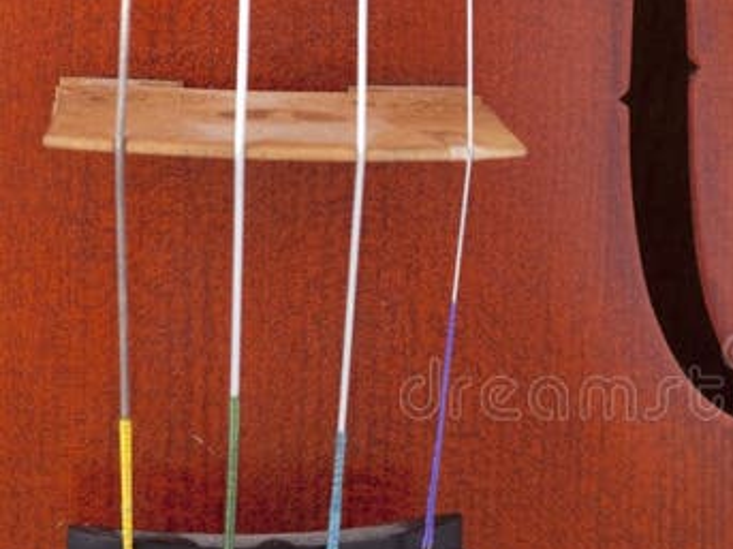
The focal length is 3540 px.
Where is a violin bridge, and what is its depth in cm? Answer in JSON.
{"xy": [276, 122], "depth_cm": 35.9}
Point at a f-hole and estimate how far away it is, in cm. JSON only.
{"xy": [665, 120], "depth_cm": 38.0}
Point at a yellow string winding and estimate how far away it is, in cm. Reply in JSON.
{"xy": [127, 524], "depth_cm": 35.0}
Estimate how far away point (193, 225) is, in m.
0.37
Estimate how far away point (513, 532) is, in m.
0.38
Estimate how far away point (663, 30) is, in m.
0.38
